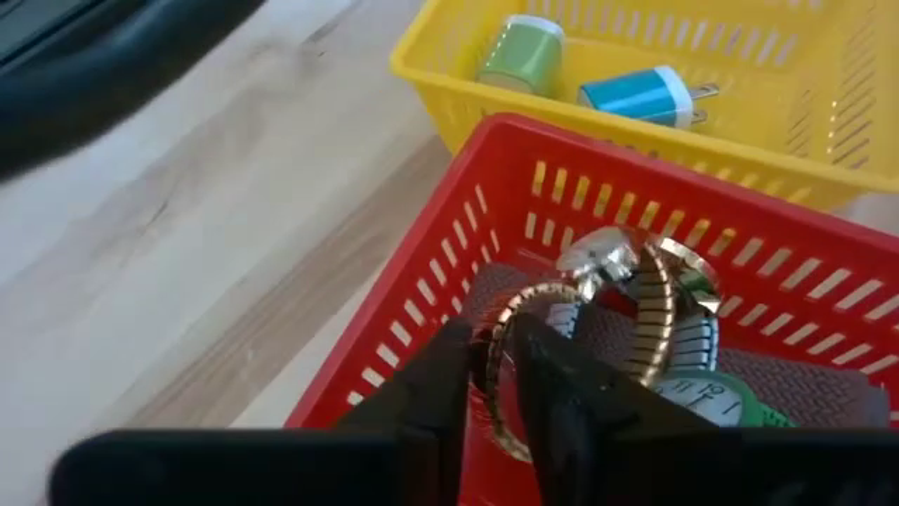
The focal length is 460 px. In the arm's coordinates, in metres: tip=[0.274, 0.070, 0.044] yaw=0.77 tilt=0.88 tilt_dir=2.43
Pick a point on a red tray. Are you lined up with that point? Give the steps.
Red tray: at (423, 301)
Where the gripper would land, going straight down: (494, 336)
Error right in the image ≈ -0.019 m
Error up in the image ≈ 0.017 m
Image right, in the arm's axes = (cos(yaw), sin(yaw)) = (cos(0.77), sin(0.77)) = (0.718, 0.696)
Image up, in the arm's axes = (-sin(yaw), cos(yaw)) = (-0.696, 0.718)
Move = error right * image right + error up * image up = -0.019 * (0.718, 0.696) + 0.017 * (-0.696, 0.718) = (-0.025, -0.001) m
Goal = tip + move = (0.274, 0.070) + (-0.025, -0.001) = (0.249, 0.069) m
Length of the move = sqrt((-0.025)^2 + (-0.001)^2) = 0.025 m
Lined up (within 0.02 m)? 0.025 >= 0.02, so no
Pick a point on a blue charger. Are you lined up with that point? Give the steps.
Blue charger: at (639, 96)
Where the gripper would land, going straight down: (494, 336)
Error right in the image ≈ 0.058 m
Error up in the image ≈ 0.097 m
Image right, in the arm's axes = (cos(yaw), sin(yaw)) = (cos(0.77), sin(0.77)) = (0.718, 0.696)
Image up, in the arm's axes = (-sin(yaw), cos(yaw)) = (-0.696, 0.718)
Move = error right * image right + error up * image up = 0.058 * (0.718, 0.696) + 0.097 * (-0.696, 0.718) = (-0.026, 0.110) m
Goal = tip + move = (0.274, 0.070) + (-0.026, 0.110) = (0.248, 0.180) m
Length of the move = sqrt((-0.026)^2 + 0.110^2) = 0.113 m
Lined up (within 0.02 m)? 0.113 >= 0.02, so no
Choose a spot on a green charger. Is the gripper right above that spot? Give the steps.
Green charger: at (520, 58)
Where the gripper would land, going straight down: (494, 336)
Error right in the image ≈ 0.016 m
Error up in the image ≈ 0.123 m
Image right, in the arm's axes = (cos(yaw), sin(yaw)) = (cos(0.77), sin(0.77)) = (0.718, 0.696)
Image up, in the arm's axes = (-sin(yaw), cos(yaw)) = (-0.696, 0.718)
Move = error right * image right + error up * image up = 0.016 * (0.718, 0.696) + 0.123 * (-0.696, 0.718) = (-0.074, 0.099) m
Goal = tip + move = (0.274, 0.070) + (-0.074, 0.099) = (0.200, 0.169) m
Length of the move = sqrt((-0.074)^2 + 0.099^2) = 0.124 m
Lined up (within 0.02 m)? 0.124 >= 0.02, so no
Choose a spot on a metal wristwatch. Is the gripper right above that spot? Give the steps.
Metal wristwatch: at (652, 312)
Where the gripper would land, going straight down: (494, 336)
Error right in the image ≈ 0.041 m
Error up in the image ≈ 0.008 m
Image right, in the arm's axes = (cos(yaw), sin(yaw)) = (cos(0.77), sin(0.77)) = (0.718, 0.696)
Image up, in the arm's axes = (-sin(yaw), cos(yaw)) = (-0.696, 0.718)
Move = error right * image right + error up * image up = 0.041 * (0.718, 0.696) + 0.008 * (-0.696, 0.718) = (0.024, 0.034) m
Goal = tip + move = (0.274, 0.070) + (0.024, 0.034) = (0.298, 0.104) m
Length of the move = sqrt(0.024^2 + 0.034^2) = 0.042 m
Lined up (within 0.02 m)? 0.042 >= 0.02, so no
